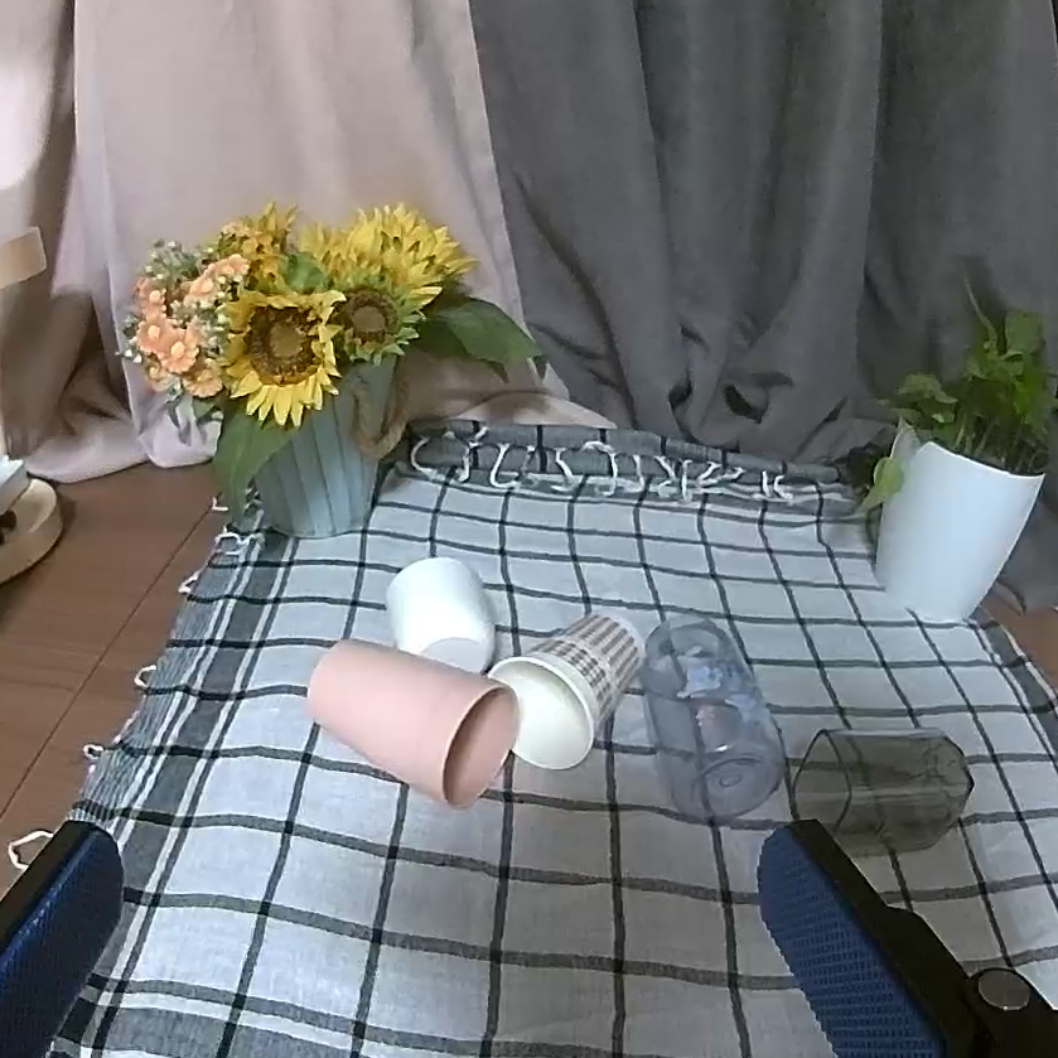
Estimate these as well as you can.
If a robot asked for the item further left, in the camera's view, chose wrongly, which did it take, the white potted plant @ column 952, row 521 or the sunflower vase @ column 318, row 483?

The white potted plant

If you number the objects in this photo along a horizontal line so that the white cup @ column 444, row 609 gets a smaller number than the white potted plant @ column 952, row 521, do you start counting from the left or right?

Left

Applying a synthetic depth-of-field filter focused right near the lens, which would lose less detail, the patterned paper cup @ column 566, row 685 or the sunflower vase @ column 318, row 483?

The patterned paper cup

